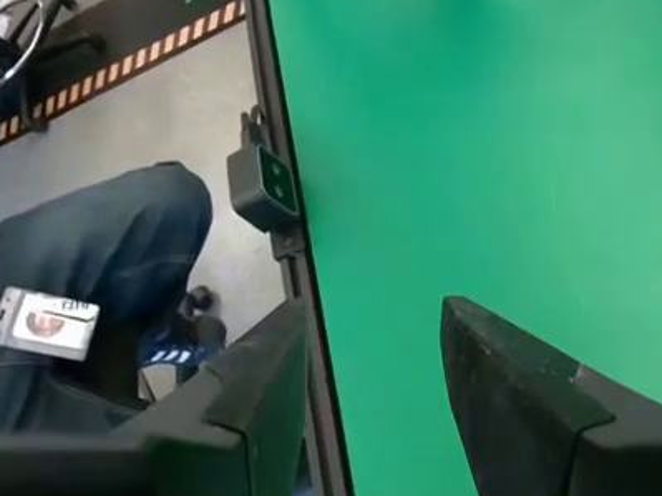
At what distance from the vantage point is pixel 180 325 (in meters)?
1.225

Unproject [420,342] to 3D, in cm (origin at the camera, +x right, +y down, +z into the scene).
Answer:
(5.3, 5.6, 32.2)

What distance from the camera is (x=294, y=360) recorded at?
79 mm

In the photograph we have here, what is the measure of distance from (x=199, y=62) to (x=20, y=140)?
0.875 meters

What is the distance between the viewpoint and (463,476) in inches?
11.38

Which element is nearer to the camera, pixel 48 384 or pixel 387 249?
pixel 387 249

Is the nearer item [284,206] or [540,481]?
[540,481]

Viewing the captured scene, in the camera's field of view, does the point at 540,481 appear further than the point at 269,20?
No

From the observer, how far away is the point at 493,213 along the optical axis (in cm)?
33.1

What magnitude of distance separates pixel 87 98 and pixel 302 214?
1950 millimetres

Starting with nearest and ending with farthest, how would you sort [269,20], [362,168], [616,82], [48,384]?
[616,82], [362,168], [269,20], [48,384]

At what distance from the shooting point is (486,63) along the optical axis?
0.369m

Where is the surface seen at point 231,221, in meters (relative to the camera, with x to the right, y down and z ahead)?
(-0.281, -0.076, 1.514)

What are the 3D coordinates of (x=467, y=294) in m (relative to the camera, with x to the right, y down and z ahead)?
(0.081, 0.027, 0.321)

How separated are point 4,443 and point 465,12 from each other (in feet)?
1.390

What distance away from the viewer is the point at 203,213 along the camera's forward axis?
778 mm

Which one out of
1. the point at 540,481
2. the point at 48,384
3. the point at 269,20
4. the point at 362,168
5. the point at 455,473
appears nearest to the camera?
the point at 540,481

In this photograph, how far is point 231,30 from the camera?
71.18 inches

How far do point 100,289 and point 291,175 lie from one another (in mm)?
448

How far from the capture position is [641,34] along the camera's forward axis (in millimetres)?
331

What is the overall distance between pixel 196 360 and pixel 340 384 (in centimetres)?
93.3

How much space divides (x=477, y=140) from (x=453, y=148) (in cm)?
1.6

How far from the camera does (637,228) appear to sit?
294mm
